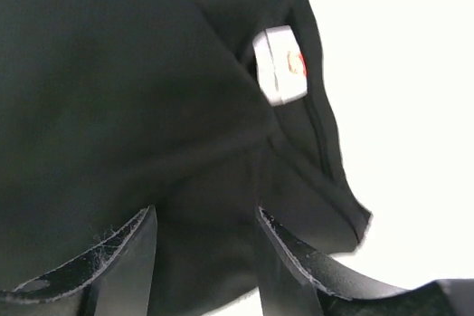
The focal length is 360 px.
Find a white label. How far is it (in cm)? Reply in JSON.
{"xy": [282, 71], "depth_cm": 16.6}
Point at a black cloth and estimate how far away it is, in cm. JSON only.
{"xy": [91, 94], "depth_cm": 13.7}
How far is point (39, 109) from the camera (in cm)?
13.3
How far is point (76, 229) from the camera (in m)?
0.147
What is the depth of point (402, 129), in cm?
20.7
